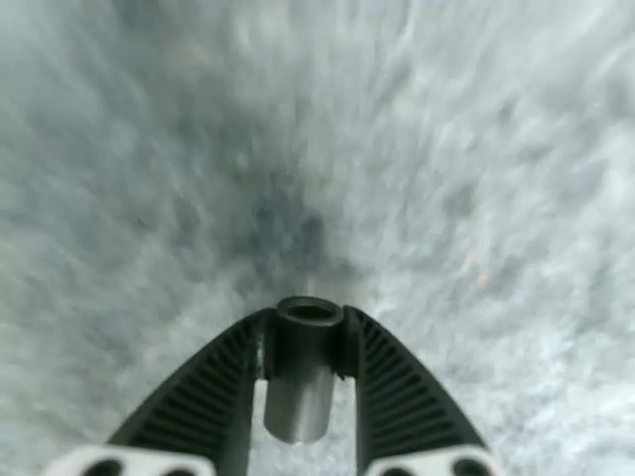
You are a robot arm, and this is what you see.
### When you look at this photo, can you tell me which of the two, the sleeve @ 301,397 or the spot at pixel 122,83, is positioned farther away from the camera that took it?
The spot at pixel 122,83.

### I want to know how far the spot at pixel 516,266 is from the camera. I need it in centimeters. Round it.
13 centimeters.

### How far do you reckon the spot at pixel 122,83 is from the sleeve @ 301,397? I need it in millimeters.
108 millimeters.

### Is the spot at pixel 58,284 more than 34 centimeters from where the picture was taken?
No.

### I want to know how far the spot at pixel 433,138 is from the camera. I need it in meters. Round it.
0.13 meters.

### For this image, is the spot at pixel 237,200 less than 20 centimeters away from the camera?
Yes.

